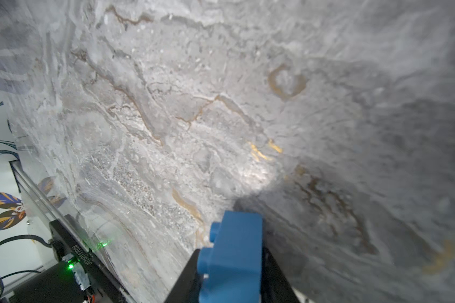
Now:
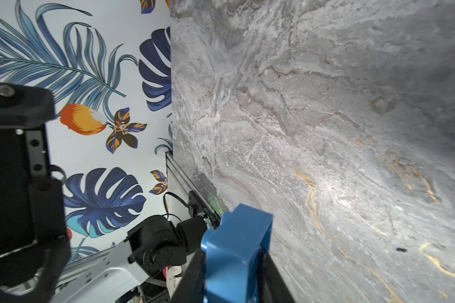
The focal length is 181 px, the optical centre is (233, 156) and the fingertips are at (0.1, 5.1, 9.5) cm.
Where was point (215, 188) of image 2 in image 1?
[82, 217]
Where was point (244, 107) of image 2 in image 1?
[89, 87]
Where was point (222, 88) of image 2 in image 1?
[53, 53]
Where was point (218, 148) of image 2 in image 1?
[72, 157]
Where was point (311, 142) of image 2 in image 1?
[189, 150]
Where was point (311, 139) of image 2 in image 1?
[188, 144]
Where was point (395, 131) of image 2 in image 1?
[309, 133]
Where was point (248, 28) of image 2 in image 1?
out of view
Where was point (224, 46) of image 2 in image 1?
out of view
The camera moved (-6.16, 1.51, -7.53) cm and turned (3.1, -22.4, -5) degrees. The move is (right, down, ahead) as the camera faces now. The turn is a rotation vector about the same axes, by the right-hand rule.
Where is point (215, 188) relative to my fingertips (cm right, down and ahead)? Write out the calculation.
Match in image 1: (82, 217)
Lens distortion: small
Corrected for the turn = (82, 217) rotated by (-3.1, 22.4, 5) degrees = (171, 206)
Disparity in x = 171 - 215 = -44 px
Pixels from centre = 171 - 233 = -62 px
Depth = (focal length * move right - pixels from centre * move ahead) / disparity = (181 * (-6.16) - (-62) * (-7.53)) / (-44) = (-1114.96 - 466.86) / (-44) = -1581.82 / (-44) = 36.0 cm
Right of the camera ≈ -3.5 cm
Down from the camera ≈ 5.9 cm
Offset = (right, down, depth) - fingertips = (-3.5, 5.9, 36.0) - (0.1, 5.1, 9.5) = (-3.6, 0.8, 26.5) cm
Between the fingers? no
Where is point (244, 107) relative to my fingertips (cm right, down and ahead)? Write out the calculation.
Match in image 1: (89, 87)
Lens distortion: small
Corrected for the turn = (89, 87) rotated by (-3.1, 22.4, 5) degrees = (187, 102)
Disparity in x = 187 - 244 = -57 px
Pixels from centre = 187 - 233 = -46 px
Depth = (focal length * move right - pixels from centre * move ahead) / disparity = (181 * (-6.16) - (-46) * (-7.53)) / (-57) = (-1114.96 - 346.38) / (-57) = -1461.34 / (-57) = 25.6 cm
Right of the camera ≈ 1.6 cm
Down from the camera ≈ -6.5 cm
Offset = (right, down, depth) - fingertips = (1.6, -6.5, 25.6) - (0.1, 5.1, 9.5) = (1.5, -11.6, 16.1) cm
Between the fingers? no
